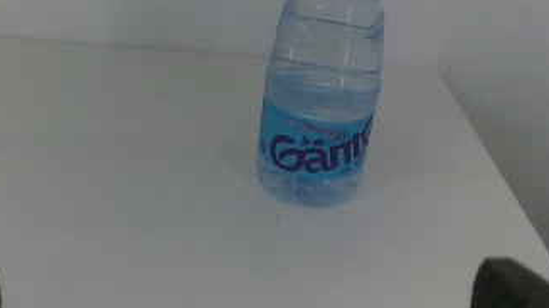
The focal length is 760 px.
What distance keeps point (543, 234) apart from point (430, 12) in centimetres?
25.4

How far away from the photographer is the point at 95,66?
1.915ft

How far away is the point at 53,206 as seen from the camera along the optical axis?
1.367ft

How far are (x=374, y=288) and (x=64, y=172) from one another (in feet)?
0.627

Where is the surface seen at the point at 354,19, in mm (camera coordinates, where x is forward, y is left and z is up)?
(403, -42, 71)

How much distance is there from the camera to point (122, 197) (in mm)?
433

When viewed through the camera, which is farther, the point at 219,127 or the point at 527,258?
the point at 219,127

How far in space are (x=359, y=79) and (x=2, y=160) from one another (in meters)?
0.218

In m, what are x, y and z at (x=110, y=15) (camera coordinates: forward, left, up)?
(0.603, 0.133, 0.112)

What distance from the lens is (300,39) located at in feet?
1.346

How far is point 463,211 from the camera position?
1.557ft

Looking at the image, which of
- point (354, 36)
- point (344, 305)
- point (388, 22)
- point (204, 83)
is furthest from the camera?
point (388, 22)

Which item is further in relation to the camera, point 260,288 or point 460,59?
point 460,59

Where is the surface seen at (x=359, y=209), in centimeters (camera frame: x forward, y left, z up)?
(45.8, -4.9, -3.2)

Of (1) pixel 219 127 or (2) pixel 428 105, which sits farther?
(2) pixel 428 105

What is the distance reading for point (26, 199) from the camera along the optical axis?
41.8cm

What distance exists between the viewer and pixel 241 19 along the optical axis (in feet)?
2.020

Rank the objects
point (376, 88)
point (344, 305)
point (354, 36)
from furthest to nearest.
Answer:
point (376, 88)
point (354, 36)
point (344, 305)

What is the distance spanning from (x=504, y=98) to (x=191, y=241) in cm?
36.8

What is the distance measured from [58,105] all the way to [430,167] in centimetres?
25.7

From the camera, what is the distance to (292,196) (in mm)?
447

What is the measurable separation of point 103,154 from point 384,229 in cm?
17.7

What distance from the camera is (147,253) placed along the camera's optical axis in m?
0.394
